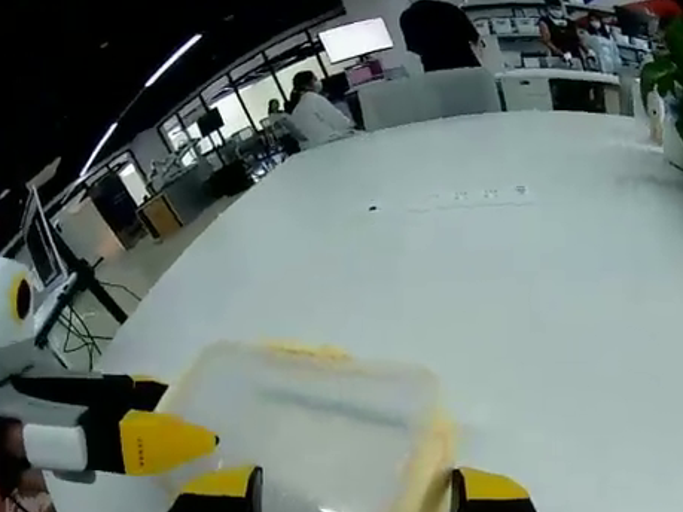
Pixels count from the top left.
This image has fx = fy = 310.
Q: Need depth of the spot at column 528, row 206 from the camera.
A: 0.324 meters
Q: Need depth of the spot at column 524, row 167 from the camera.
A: 0.411 meters
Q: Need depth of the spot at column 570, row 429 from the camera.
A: 0.125 meters
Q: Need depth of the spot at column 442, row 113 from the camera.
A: 0.878 meters
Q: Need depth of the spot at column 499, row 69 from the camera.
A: 1.998 meters
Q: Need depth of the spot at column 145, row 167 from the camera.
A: 5.087 meters
